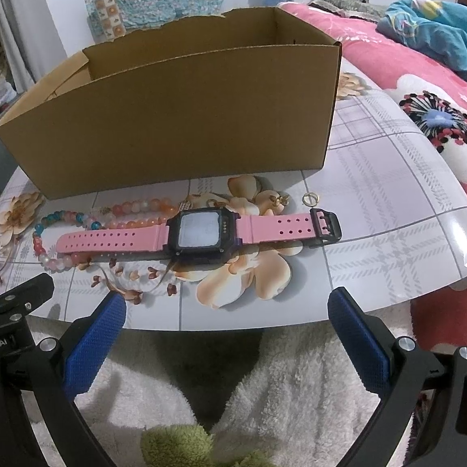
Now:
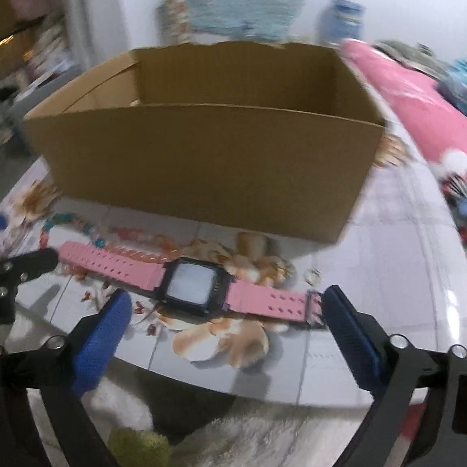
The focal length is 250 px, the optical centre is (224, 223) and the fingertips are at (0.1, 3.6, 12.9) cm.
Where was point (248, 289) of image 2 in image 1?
[255, 221]
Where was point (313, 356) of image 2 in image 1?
[335, 268]
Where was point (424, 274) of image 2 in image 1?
[410, 177]
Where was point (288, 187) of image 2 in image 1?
[265, 122]
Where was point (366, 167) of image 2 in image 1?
[333, 86]
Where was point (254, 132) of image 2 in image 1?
[223, 75]
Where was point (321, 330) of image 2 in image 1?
[334, 242]
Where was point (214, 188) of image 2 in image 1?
[196, 140]
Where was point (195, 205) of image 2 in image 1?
[182, 162]
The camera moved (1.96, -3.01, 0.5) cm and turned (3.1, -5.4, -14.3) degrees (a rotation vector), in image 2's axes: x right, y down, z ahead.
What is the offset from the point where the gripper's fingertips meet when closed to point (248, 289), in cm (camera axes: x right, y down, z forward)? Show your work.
In image 1: (255, 221)
Lens distortion: small
Corrected for the turn = (255, 221) rotated by (-3.1, 5.4, 14.3) degrees = (277, 245)
Parallax in y = 245 - 289 = -44 px
Pixels from centre = 245 - 223 = 22 px
Depth = (focal length * move down - pixels from centre * move ahead) / parallax = (250 * (-3.01) - 22 * 0.5) / (-44) = (-752.5 - 11) / (-44) = -763.5 / (-44) = 17.4 cm
Right of the camera = (x - centre x) * depth / focal length = (248 - 224) * 17.4 / 250 = 1.7 cm
Down from the camera = (y - centre y) * depth / focal length = (289 - 223) * 17.4 / 250 = 4.6 cm
From the fingertips = (right, down, depth) - fingertips = (1.7, 4.6, 17.4) - (0.1, 3.6, 12.9) = (1.6, 1.0, 4.5) cm
Between the fingers? no
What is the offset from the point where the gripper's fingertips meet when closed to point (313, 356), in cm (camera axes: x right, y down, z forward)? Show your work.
In image 1: (335, 268)
Lens distortion: too large to triangulate
Estimated depth ~ 14.1 cm
Right of the camera ~ 5.9 cm
Down from the camera ~ 8.8 cm
From the fingertips = (right, down, depth) - fingertips = (5.9, 8.8, 14.1) - (0.1, 3.6, 12.9) = (5.8, 5.2, 1.2) cm
Between the fingers? no
